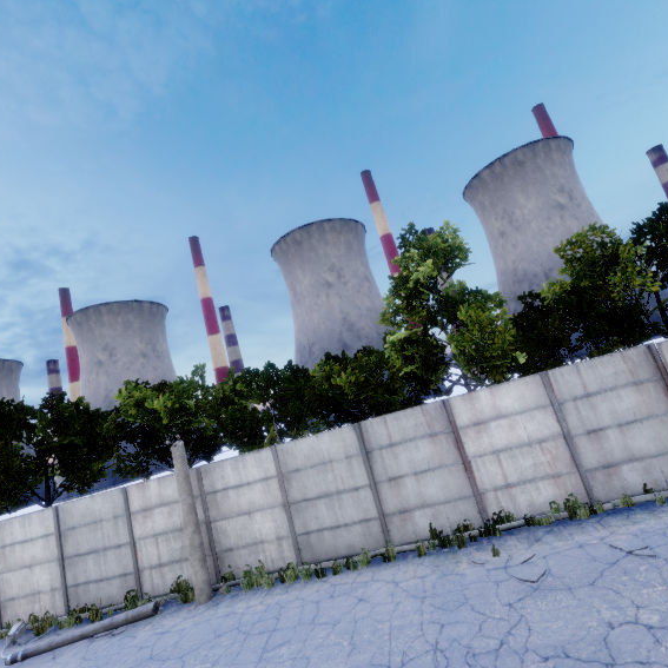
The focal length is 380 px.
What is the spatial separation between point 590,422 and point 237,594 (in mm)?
11371

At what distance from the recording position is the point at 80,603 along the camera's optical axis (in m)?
13.8

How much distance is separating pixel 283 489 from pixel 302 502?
2.39 ft

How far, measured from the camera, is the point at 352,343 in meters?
78.1

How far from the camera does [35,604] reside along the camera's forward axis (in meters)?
14.3

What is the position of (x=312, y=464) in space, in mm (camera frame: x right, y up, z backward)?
(-658, -4185, -12313)

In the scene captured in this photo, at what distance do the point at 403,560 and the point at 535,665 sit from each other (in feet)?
16.2

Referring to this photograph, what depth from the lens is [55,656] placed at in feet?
36.2

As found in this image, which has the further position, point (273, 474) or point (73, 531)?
point (73, 531)

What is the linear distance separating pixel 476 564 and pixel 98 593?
12953 millimetres

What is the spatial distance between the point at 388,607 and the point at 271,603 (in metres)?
3.54

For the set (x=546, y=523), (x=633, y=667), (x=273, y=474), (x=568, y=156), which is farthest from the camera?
(x=568, y=156)

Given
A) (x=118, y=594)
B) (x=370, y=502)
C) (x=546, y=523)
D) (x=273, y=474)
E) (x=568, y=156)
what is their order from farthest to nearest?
(x=568, y=156) > (x=118, y=594) > (x=273, y=474) > (x=370, y=502) > (x=546, y=523)

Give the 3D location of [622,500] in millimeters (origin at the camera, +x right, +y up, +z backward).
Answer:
(7512, -4302, -9807)

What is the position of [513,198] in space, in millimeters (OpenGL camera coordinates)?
(38088, 28780, -78024)

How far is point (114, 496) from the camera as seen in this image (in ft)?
45.8

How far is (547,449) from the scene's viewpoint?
35.4 ft

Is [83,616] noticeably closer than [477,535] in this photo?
No

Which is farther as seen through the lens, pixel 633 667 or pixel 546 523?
pixel 546 523

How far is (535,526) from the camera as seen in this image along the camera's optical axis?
10.2 m

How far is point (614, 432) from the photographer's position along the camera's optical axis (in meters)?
10.4

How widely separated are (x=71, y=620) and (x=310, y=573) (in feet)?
27.6

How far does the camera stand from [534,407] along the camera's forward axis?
10999mm
